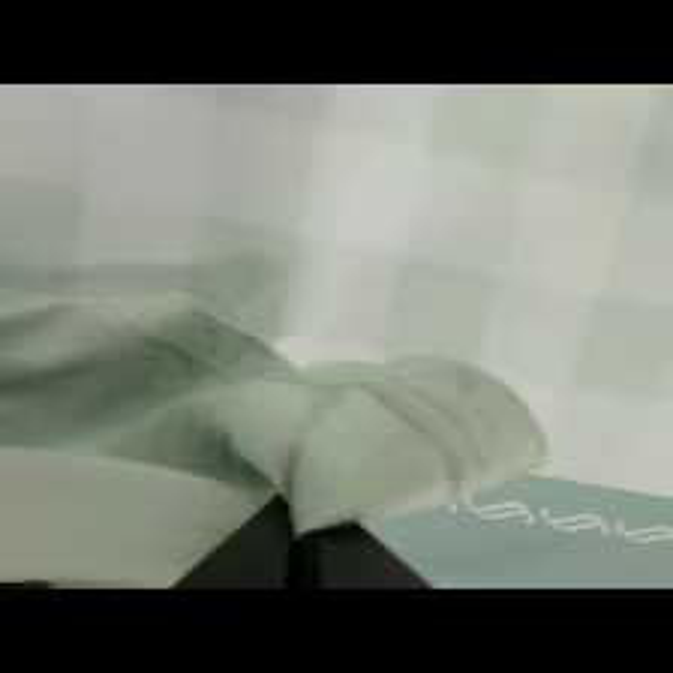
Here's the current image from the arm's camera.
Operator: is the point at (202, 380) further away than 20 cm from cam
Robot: yes
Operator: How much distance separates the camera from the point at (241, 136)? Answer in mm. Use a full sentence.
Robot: In this image, the depth of the point at (241, 136) is roughly 251 mm.
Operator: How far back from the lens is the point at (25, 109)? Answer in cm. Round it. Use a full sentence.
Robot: The range from the camera to the point at (25, 109) is 24 cm.
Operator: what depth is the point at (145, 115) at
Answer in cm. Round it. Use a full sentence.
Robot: In camera coordinates, the point at (145, 115) has a depth of 25 cm.
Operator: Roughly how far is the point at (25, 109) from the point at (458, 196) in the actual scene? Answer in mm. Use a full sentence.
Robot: Going straight from the point at (25, 109) to the point at (458, 196) covers 160 mm.
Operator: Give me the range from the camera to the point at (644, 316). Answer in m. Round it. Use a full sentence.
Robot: The point at (644, 316) is at a depth of 0.28 m.
